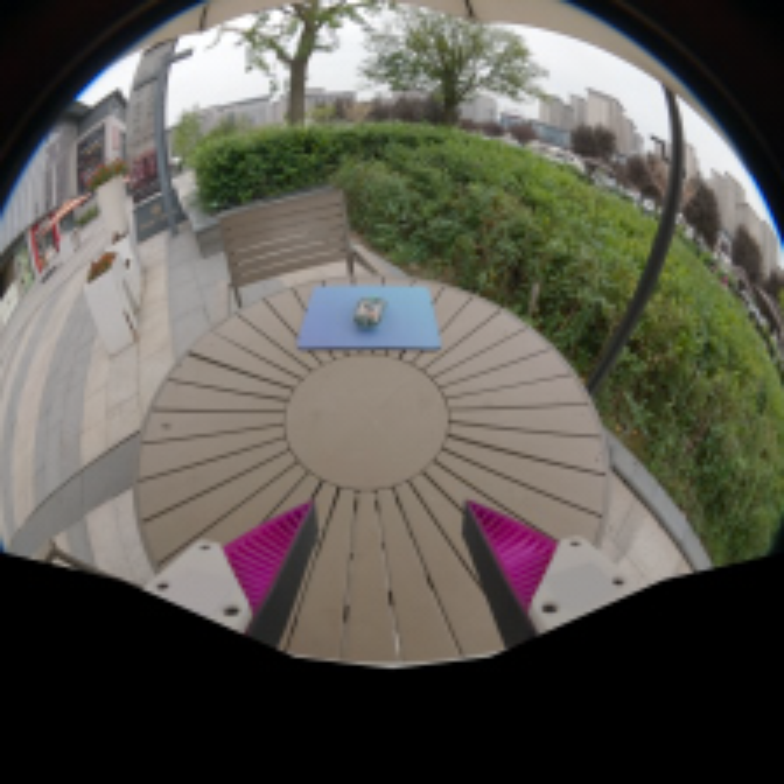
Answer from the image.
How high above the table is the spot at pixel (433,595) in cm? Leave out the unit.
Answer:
0.0
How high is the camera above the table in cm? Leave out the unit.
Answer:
37.7
